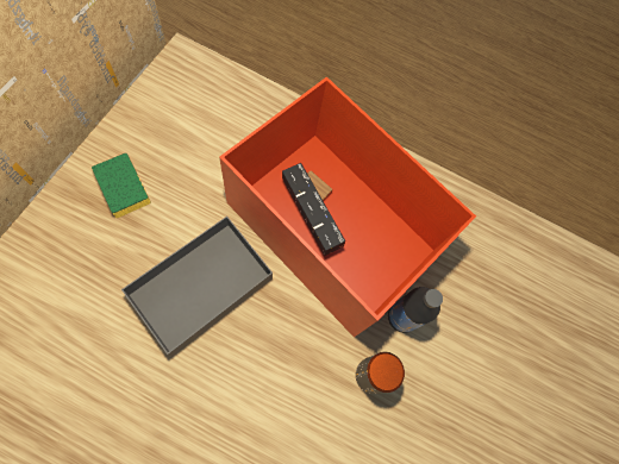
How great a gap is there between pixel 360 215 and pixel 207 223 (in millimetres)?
322

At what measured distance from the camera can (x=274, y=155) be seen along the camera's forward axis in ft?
3.396

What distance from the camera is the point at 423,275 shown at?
3.462ft

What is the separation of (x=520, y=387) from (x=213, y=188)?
0.744 meters

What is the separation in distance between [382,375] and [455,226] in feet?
0.989

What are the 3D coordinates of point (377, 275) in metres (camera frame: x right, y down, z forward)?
(0.142, 0.090, 1.044)

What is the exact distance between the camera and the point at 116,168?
103.2 centimetres

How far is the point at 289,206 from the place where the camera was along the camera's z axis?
1.074 meters

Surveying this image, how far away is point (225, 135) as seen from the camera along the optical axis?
111.6 centimetres

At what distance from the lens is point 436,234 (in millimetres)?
1015

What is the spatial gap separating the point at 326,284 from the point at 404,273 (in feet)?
0.767

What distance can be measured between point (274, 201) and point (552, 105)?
180.3cm

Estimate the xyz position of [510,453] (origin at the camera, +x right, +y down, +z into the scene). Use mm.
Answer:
(377, 416, 962)

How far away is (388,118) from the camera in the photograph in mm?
2170

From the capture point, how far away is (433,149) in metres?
2.141

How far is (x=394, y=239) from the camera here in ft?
3.515

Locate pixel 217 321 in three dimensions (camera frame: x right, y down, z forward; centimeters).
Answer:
(-17.6, 17.1, 98.9)

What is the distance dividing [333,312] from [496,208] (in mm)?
452
